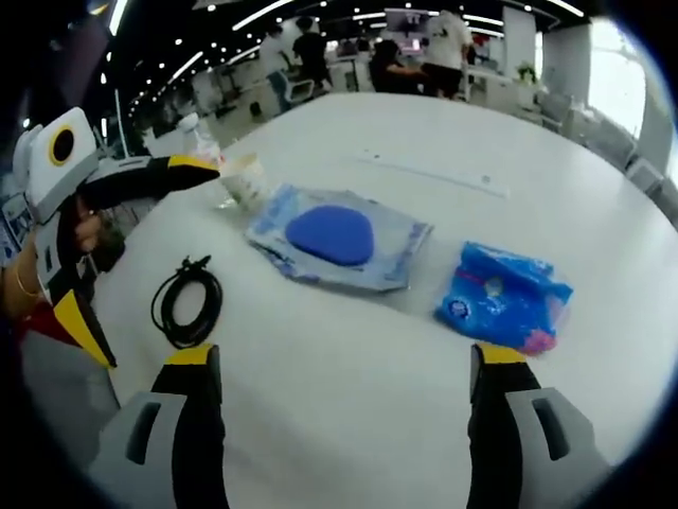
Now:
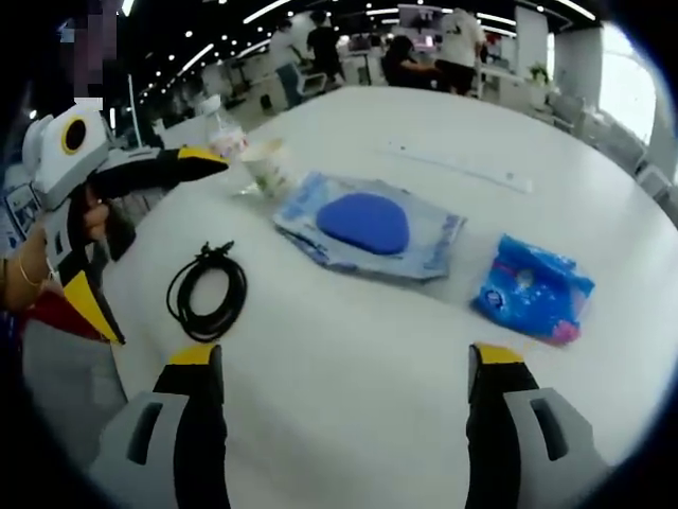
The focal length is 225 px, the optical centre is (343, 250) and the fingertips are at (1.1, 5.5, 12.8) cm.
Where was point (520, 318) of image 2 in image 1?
[487, 328]
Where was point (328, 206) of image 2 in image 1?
[298, 219]
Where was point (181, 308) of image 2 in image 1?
[165, 319]
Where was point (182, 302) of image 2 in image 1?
[166, 313]
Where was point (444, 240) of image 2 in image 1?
[408, 250]
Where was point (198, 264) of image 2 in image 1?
[179, 277]
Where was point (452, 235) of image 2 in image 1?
[416, 245]
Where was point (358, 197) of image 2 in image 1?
[327, 209]
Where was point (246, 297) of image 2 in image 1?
[221, 309]
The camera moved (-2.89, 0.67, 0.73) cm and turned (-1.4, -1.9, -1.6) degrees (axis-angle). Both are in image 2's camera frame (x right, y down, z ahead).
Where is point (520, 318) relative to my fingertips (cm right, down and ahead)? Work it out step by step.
In image 1: (487, 328)
Lens distortion: too large to triangulate
Depth ≈ 14.6 cm
Right of the camera ≈ 15.6 cm
Down from the camera ≈ 6.0 cm
From the fingertips = (right, down, depth) - fingertips = (15.6, 6.0, 14.6) - (1.1, 5.5, 12.8) = (14.5, 0.5, 1.8) cm
Would the fingertips close on that exact spot? no
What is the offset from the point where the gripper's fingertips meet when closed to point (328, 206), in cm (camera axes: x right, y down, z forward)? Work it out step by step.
In image 1: (298, 219)
Lens distortion: too large to triangulate
Depth ≈ 26.9 cm
Right of the camera = (x - centre x) · depth / focal length = (328 - 343) · 26.9 / 225 = -1.8 cm
Down from the camera = (y - centre y) · depth / focal length = (206 - 250) · 26.9 / 225 = -5.3 cm
From the fingertips = (right, down, depth) - fingertips = (-1.8, -5.3, 26.9) - (1.1, 5.5, 12.8) = (-2.9, -10.8, 14.1) cm
Would the fingertips close on that exact spot? no
